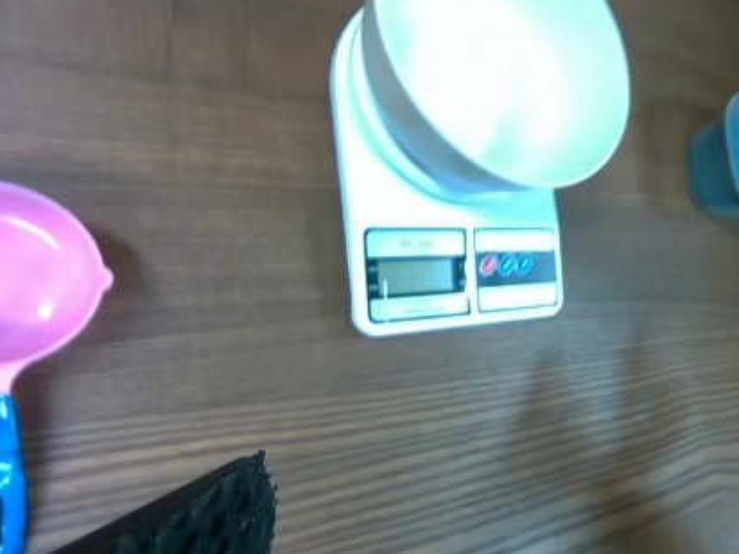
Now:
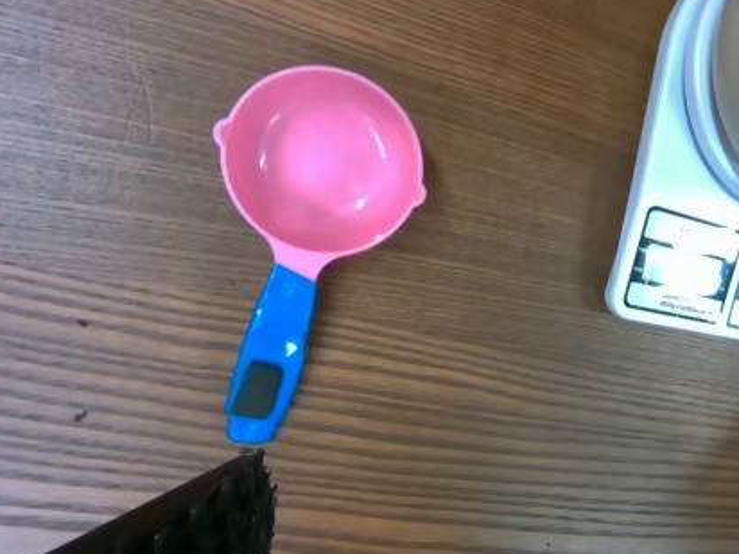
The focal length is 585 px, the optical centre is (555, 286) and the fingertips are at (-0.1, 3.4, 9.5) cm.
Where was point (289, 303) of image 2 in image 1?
out of view
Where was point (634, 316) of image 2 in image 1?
[387, 331]
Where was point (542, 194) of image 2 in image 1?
[259, 248]
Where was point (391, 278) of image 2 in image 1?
[116, 370]
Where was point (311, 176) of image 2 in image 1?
out of view
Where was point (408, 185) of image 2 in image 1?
[92, 276]
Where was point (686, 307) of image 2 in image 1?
[433, 308]
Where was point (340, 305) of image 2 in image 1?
[64, 413]
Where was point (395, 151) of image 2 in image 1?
[71, 247]
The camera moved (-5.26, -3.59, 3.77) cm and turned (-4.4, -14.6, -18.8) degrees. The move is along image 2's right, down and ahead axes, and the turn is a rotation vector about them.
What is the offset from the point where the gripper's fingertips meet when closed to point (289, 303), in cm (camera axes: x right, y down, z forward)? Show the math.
Same point in image 1: out of view, so can't triangulate
Estimated depth: about 23.7 cm
Right of the camera = (x - centre x) * depth / focal length = (289 - 555) * 23.7 / 585 = -10.8 cm
Down from the camera = (y - centre y) * depth / focal length = (303 - 286) * 23.7 / 585 = 0.7 cm
From the fingertips = (right, down, depth) - fingertips = (-10.8, 0.7, 23.7) - (-0.1, 3.4, 9.5) = (-10.7, -2.7, 14.2) cm
Between the fingers? no
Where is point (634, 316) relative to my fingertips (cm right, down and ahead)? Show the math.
Same point in image 1: (387, 331)
Lens distortion: small
With the camera's turn undone = (387, 331) rotated by (4.4, 14.6, 18.8) degrees = (540, 255)
Parallax in x = 540 - 634 = -94 px
Pixels from centre = 540 - 555 = -15 px
Depth = (focal length * move right - pixels from centre * move ahead) / parallax = (585 * (-5.26) - (-15) * 3.77) / (-94) = (-3077.1 - (-56.55)) / (-94) = -3020.55 / (-94) = 32.1 cm
Right of the camera = (x - centre x) * depth / focal length = (634 - 555) * 32.1 / 585 = 4.3 cm
Down from the camera = (y - centre y) * depth / focal length = (316 - 286) * 32.1 / 585 = 1.6 cm
From the fingertips = (right, down, depth) - fingertips = (4.3, 1.6, 32.1) - (-0.1, 3.4, 9.5) = (4.4, -1.8, 22.6) cm
Between the fingers? no
